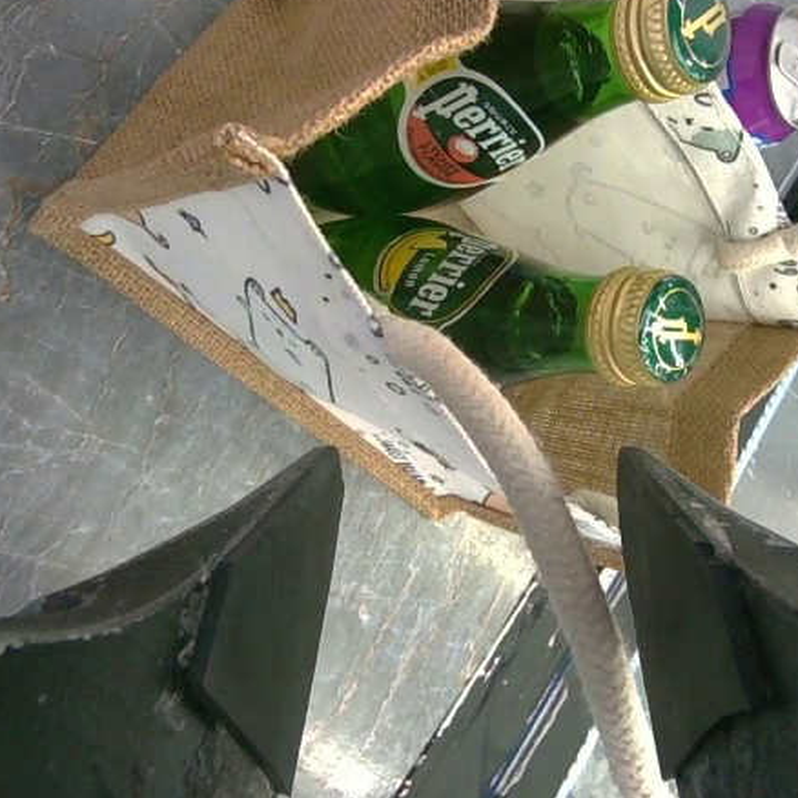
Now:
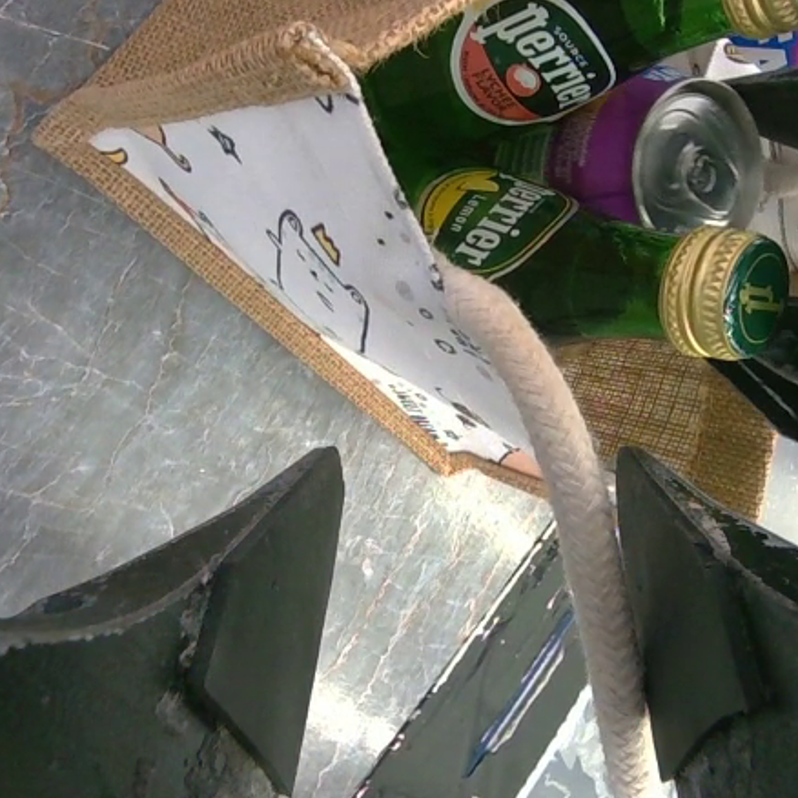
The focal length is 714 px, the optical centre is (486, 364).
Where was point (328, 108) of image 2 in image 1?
[267, 190]
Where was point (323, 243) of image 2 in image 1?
[281, 304]
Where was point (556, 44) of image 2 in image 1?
[487, 117]
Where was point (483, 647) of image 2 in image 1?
[485, 689]
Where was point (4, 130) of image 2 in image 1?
[3, 222]
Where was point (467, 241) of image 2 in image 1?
[419, 295]
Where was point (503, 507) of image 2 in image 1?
[496, 548]
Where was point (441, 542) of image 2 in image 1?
[436, 584]
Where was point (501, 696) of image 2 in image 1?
[508, 738]
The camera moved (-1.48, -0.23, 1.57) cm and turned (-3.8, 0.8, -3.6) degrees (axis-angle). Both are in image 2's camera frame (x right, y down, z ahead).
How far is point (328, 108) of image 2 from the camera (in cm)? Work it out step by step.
Match in image 1: (267, 190)
Lens distortion: small
Without the rotation = (267, 190) rotated by (3.8, -0.8, 3.6) degrees = (265, 124)
Disparity in x = 265 - 328 = -63 px
Pixels from centre = 265 - 486 = -221 px
Depth = (focal length * move right - pixels from centre * move ahead) / disparity = (714 * (-1.48) - (-221) * 1.57) / (-63) = (-1056.72 - (-346.97)) / (-63) = -709.75 / (-63) = 11.3 cm
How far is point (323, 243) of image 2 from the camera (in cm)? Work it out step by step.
Match in image 1: (281, 304)
Lens distortion: small
Without the rotation = (281, 304) rotated by (3.8, -0.8, 3.6) degrees = (274, 242)
Disparity in x = 274 - 323 = -49 px
Pixels from centre = 274 - 486 = -212 px
Depth = (focal length * move right - pixels from centre * move ahead) / disparity = (714 * (-1.48) - (-212) * 1.57) / (-49) = (-1056.72 - (-332.84)) / (-49) = -723.88 / (-49) = 14.8 cm
